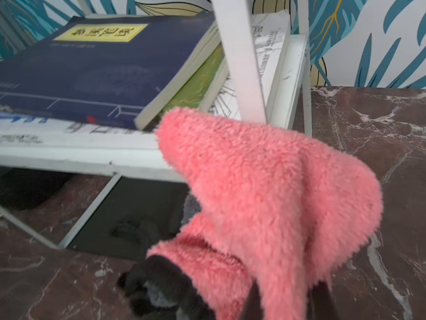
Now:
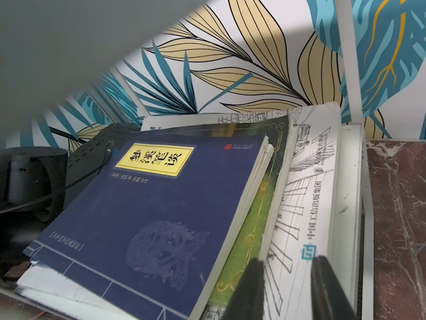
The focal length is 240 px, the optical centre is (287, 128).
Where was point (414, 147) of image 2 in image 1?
[349, 90]
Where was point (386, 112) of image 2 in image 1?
[328, 61]
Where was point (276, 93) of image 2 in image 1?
hidden
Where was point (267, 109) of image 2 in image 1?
hidden
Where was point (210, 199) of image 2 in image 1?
[181, 46]
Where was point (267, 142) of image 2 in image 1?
hidden
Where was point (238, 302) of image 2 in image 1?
on the gripper
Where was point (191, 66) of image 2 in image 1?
out of view
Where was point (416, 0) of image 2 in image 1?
out of view
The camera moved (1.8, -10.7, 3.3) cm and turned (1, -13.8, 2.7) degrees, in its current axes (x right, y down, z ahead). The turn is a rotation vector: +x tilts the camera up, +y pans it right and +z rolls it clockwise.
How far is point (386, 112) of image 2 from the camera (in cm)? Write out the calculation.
In image 1: (328, 61)
Lens distortion: small, but non-square pixels can throw off triangulation
Depth: about 45.3 cm
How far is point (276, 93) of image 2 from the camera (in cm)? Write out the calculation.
In image 1: hidden, so can't triangulate
Depth: about 50.8 cm
